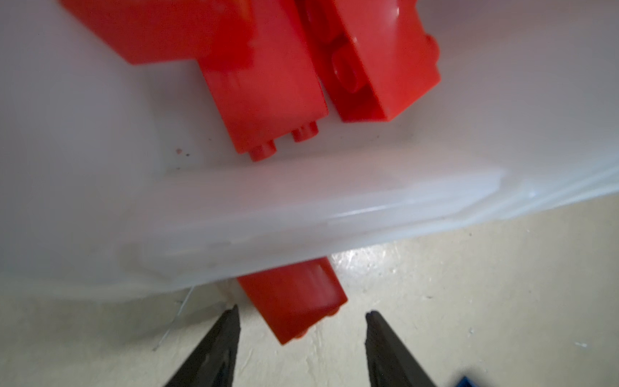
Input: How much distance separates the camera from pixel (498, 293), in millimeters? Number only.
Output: 148
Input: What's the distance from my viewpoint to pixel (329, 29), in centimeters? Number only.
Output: 6.3
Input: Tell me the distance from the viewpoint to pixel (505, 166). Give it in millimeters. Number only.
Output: 68
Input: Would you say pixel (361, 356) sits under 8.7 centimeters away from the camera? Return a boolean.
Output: False
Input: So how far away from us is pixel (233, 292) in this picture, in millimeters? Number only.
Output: 104
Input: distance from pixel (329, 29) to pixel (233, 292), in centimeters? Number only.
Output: 9.7
